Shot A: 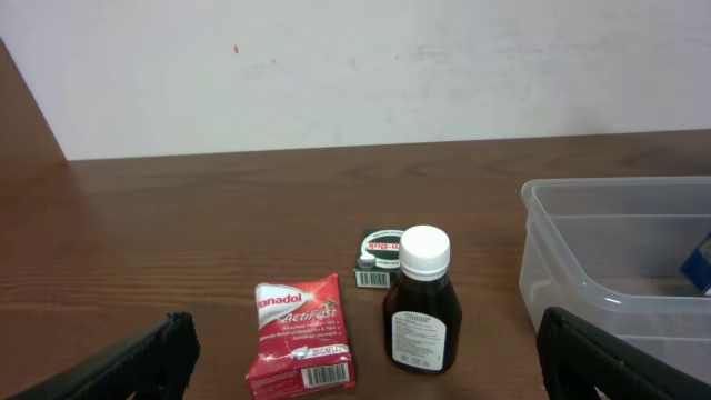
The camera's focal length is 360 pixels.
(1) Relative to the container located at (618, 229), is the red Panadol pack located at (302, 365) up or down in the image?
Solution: Down.
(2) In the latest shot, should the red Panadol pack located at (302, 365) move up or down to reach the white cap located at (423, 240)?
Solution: Up.
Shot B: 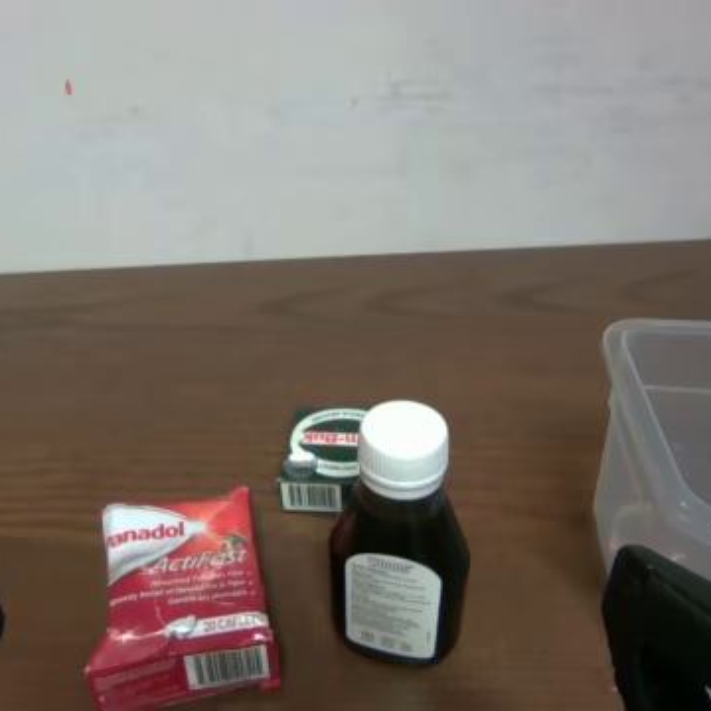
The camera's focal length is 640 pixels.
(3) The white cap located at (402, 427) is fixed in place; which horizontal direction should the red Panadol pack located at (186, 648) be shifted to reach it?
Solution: Right.
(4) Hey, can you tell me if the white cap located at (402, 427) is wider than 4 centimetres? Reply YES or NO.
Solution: NO.
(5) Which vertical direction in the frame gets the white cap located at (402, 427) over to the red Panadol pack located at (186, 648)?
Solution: Down.
